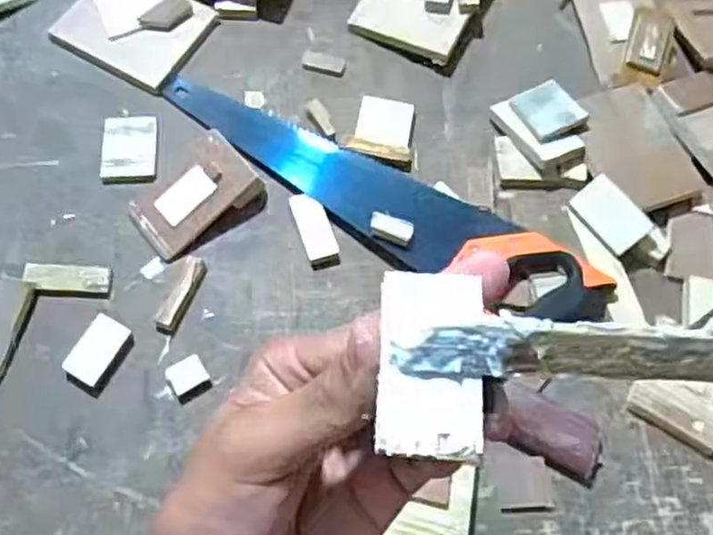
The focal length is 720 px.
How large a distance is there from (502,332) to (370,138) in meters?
0.649

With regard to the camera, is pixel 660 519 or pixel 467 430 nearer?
pixel 467 430

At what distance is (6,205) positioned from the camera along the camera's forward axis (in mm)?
757

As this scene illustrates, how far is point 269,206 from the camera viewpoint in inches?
30.63

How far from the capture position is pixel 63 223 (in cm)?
75.5

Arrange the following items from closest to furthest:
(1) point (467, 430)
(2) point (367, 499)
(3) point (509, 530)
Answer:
1. (1) point (467, 430)
2. (2) point (367, 499)
3. (3) point (509, 530)

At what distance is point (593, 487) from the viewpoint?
70.3 centimetres

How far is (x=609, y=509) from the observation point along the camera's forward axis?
700mm

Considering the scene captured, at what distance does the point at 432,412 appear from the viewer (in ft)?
0.644

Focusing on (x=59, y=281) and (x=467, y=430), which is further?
(x=59, y=281)

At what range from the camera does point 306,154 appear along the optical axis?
804mm

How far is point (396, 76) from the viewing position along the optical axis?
87.7 centimetres

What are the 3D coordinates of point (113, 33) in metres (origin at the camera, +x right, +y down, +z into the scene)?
(-0.292, -0.281, 0.836)

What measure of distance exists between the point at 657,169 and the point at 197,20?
0.562 meters

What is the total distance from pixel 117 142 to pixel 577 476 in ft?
1.939

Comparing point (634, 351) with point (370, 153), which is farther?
point (370, 153)

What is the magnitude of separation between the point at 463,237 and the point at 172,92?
374mm

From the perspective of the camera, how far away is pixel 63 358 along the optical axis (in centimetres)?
69.6

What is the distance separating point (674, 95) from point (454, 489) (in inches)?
20.47

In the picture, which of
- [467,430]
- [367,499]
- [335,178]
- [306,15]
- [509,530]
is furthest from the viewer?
[306,15]

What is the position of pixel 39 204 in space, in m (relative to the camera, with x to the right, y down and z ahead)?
(-0.343, -0.069, 0.758)

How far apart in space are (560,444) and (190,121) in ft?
1.669

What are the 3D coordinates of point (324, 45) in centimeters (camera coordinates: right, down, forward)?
(-4.1, -27.7, 88.2)
